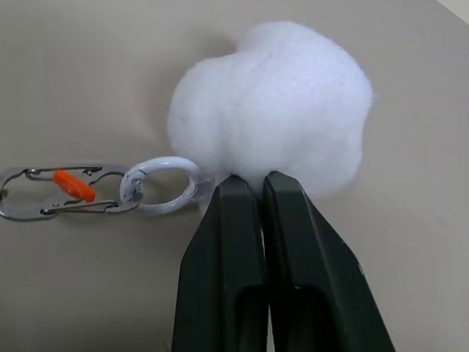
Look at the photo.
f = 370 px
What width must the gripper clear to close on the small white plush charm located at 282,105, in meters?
0.056 m
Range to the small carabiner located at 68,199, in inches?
3.9 in
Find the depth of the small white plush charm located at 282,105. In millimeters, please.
89 mm
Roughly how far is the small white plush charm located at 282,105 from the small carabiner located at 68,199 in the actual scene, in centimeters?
6.2 cm
